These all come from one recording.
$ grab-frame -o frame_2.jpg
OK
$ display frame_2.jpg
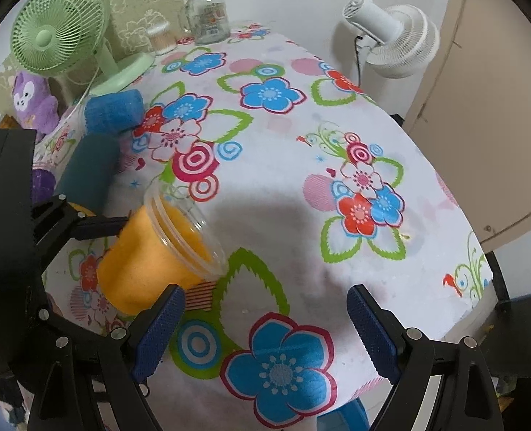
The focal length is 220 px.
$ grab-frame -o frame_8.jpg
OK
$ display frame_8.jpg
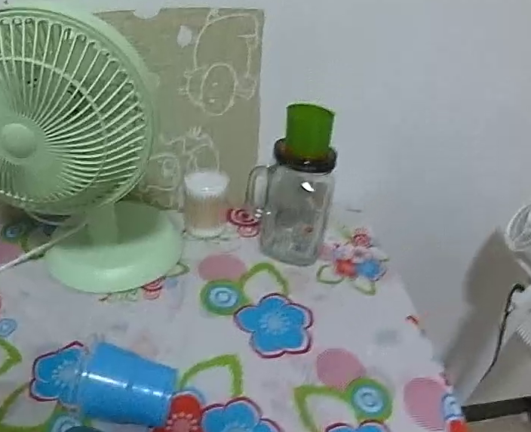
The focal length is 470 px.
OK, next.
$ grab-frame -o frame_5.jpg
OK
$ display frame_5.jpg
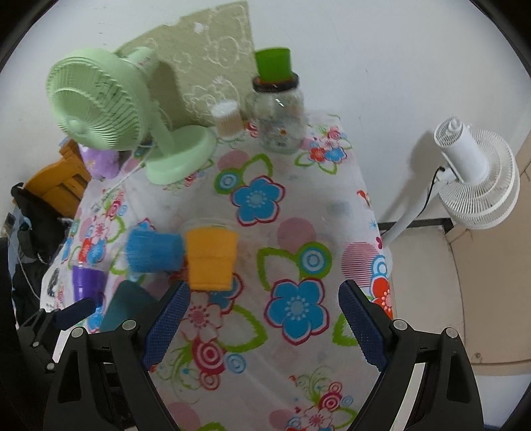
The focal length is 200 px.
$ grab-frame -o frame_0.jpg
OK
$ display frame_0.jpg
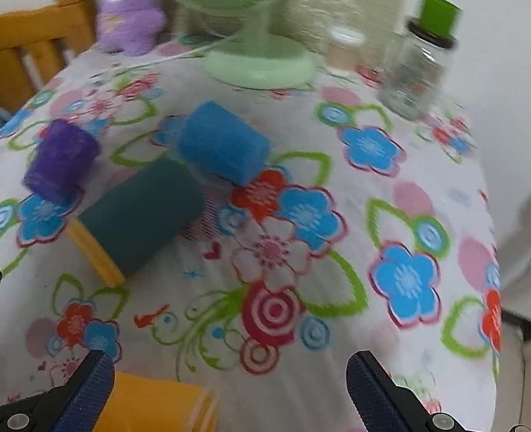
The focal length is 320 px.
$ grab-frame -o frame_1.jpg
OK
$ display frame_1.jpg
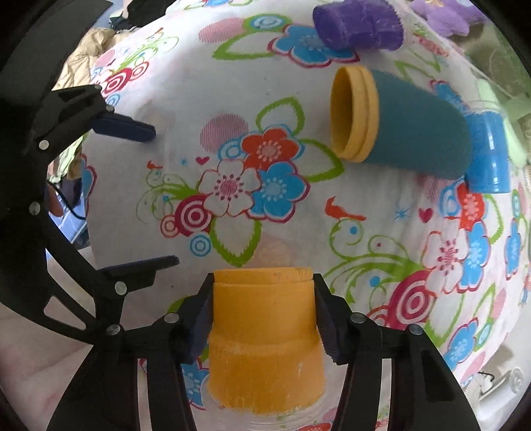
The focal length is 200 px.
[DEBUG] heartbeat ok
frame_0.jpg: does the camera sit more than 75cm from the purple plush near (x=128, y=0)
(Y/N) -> N
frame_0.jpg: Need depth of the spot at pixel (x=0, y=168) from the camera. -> 32.4cm
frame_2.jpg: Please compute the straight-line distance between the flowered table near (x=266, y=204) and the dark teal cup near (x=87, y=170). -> 19.1cm
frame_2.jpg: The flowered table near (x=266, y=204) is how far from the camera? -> 19.0cm
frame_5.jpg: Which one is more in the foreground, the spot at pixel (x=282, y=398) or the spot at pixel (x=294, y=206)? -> the spot at pixel (x=282, y=398)
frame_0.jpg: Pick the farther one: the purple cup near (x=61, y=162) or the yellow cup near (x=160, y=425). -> the purple cup
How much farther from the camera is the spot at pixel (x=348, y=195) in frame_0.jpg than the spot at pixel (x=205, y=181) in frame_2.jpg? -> 12.0cm
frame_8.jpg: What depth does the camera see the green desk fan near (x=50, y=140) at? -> 35.0cm
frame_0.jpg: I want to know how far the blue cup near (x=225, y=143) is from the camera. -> 28.2cm
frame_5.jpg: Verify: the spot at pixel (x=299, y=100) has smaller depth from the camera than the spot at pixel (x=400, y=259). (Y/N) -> Y
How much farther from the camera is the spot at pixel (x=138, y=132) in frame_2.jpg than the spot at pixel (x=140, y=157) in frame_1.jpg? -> 10.5cm
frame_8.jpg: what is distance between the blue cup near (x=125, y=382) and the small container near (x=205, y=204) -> 28.7cm
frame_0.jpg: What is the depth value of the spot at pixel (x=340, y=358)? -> 22.9cm
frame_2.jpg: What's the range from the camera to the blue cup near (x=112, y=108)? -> 21.3cm
